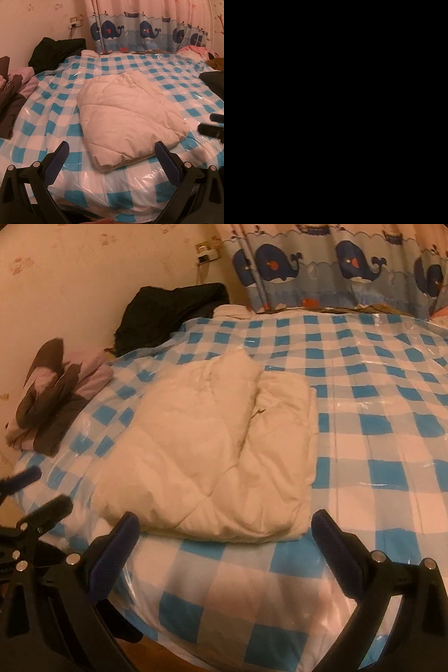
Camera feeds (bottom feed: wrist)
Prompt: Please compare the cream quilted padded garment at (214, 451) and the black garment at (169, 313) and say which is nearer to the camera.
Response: The cream quilted padded garment.

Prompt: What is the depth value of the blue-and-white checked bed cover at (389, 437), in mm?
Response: 264mm.

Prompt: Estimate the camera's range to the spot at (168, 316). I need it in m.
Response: 0.764m.

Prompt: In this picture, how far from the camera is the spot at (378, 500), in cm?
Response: 20.8cm.

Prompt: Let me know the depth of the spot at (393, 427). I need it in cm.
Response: 27.3cm.

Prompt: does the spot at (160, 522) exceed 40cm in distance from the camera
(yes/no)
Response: No.

